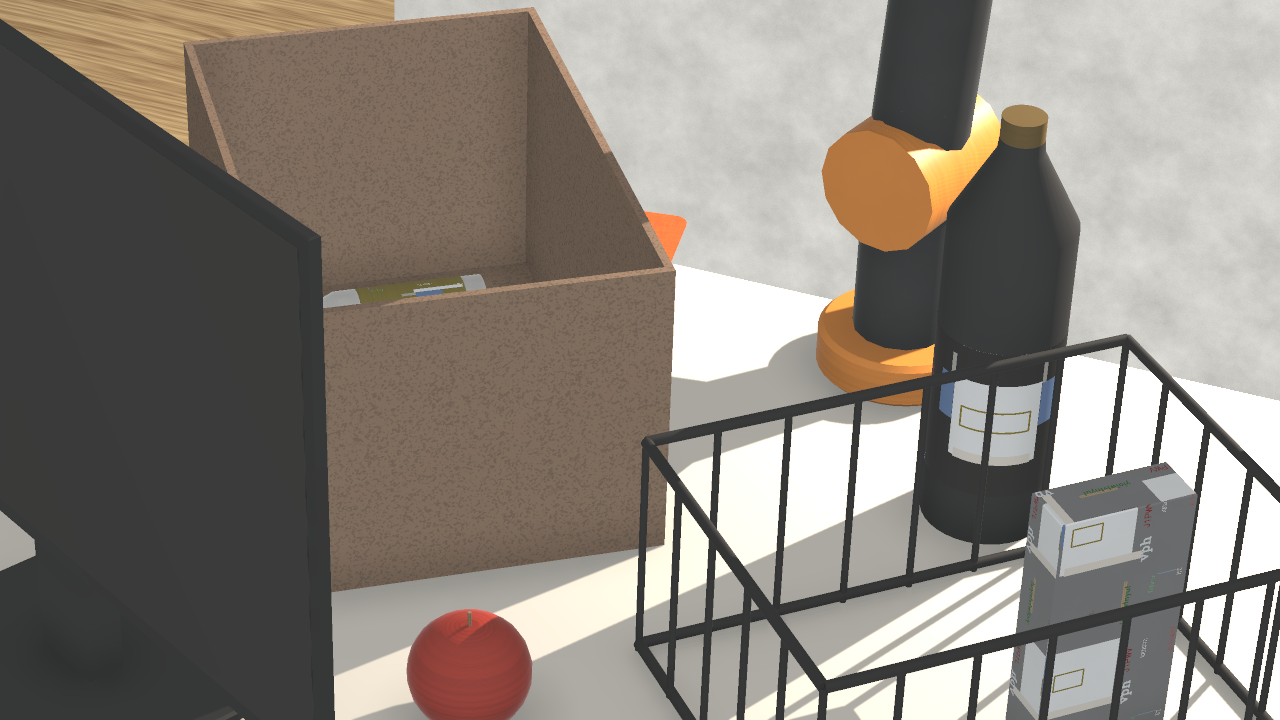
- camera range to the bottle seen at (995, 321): 2.12 m.
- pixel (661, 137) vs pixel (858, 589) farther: Pixel (661, 137).
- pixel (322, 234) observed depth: 2.44 m.
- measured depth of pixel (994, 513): 2.20 m.
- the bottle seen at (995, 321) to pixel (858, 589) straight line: 0.20 m.
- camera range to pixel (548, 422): 2.12 m.
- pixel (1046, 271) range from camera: 2.10 m.
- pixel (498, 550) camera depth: 2.17 m.
